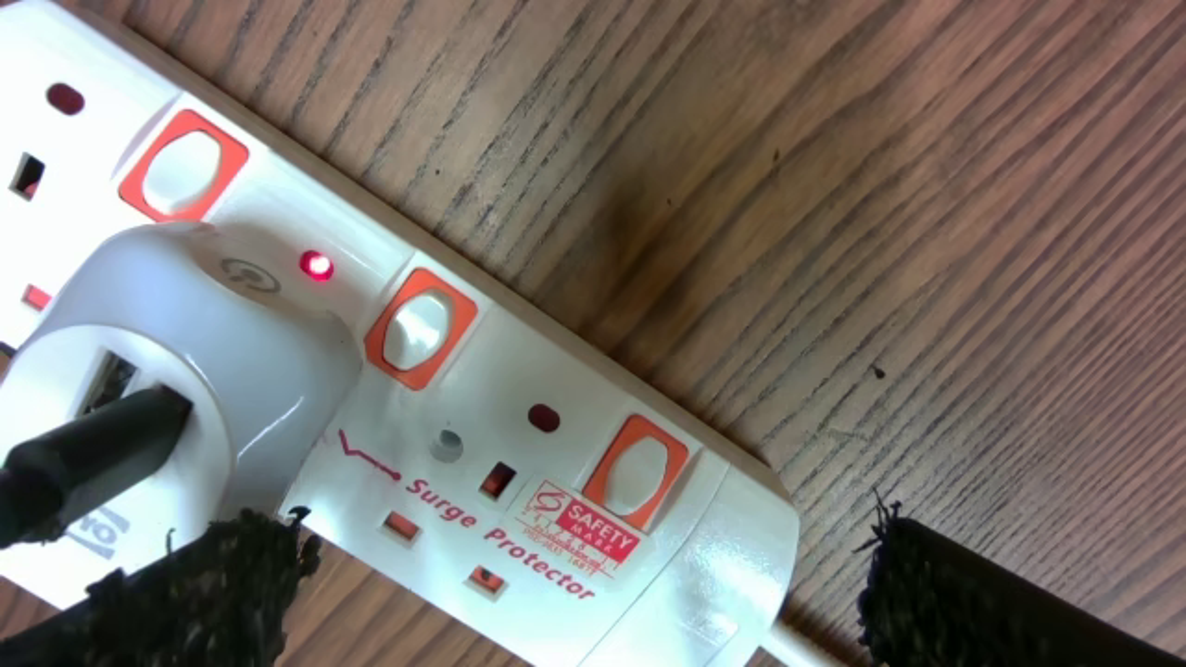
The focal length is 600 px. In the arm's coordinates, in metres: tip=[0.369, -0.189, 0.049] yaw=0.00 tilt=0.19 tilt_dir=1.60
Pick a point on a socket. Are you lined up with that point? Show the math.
Socket: pixel (558, 484)
Spot straight below the gripper: (588, 460)
Error right in the image ≈ -0.006 m
Error up in the image ≈ -0.005 m
Image right, in the arm's axes = (cos(yaw), sin(yaw)) = (cos(0.00), sin(0.00)) = (1.000, 0.000)
Image up, in the arm's axes = (-sin(yaw), cos(yaw)) = (0.000, 1.000)
Move = error right · image right + error up · image up = -0.006 · (1.000, 0.000) + (-0.005) · (0.000, 1.000) = (-0.006, -0.005) m
New position = tip + move = (0.369, -0.189) + (-0.006, -0.005) = (0.363, -0.194) m
Length of the move = √((-0.006)² + (-0.005)²) = 0.008 m
Lined up (within 0.02 m)? 0.008 < 0.02, so yes
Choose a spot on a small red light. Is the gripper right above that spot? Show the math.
Small red light: pixel (319, 269)
Spot straight below the gripper: (588, 460)
Error right in the image ≈ -0.053 m
Error up in the image ≈ 0.040 m
Image right, in the arm's axes = (cos(yaw), sin(yaw)) = (cos(0.00), sin(0.00)) = (1.000, 0.000)
Image up, in the arm's axes = (-sin(yaw), cos(yaw)) = (0.000, 1.000)
Move = error right · image right + error up · image up = -0.053 · (1.000, 0.000) + 0.040 · (0.000, 1.000) = (-0.053, 0.040) m
New position = tip + move = (0.369, -0.189) + (-0.053, 0.040) = (0.316, -0.149) m
Length of the move = √((-0.053)² + 0.040²) = 0.066 m
Lined up (within 0.02 m)? 0.066 ≥ 0.02, so no
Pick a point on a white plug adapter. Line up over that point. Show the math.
White plug adapter: pixel (188, 391)
Spot straight below the gripper: (588, 460)
Error right in the image ≈ -0.060 m
Error up in the image ≈ 0.026 m
Image right, in the arm's axes = (cos(yaw), sin(yaw)) = (cos(0.00), sin(0.00)) = (1.000, 0.000)
Image up, in the arm's axes = (-sin(yaw), cos(yaw)) = (0.000, 1.000)
Move = error right · image right + error up · image up = -0.060 · (1.000, 0.000) + 0.026 · (0.000, 1.000) = (-0.060, 0.026) m
New position = tip + move = (0.369, -0.189) + (-0.060, 0.026) = (0.309, -0.163) m
Length of the move = √((-0.060)² + 0.026²) = 0.065 m
Lined up before moving (within 0.02 m)? 0.065 ≥ 0.02, so no
